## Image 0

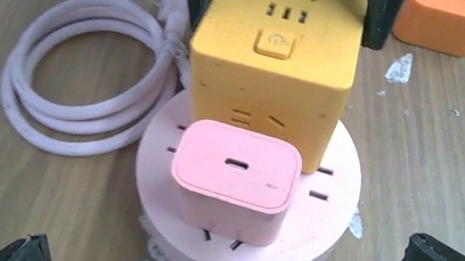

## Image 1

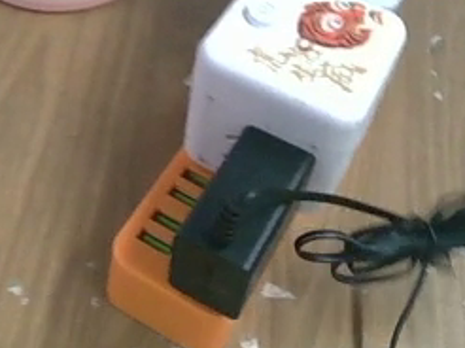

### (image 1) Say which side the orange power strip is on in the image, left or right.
left

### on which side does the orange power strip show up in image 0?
right

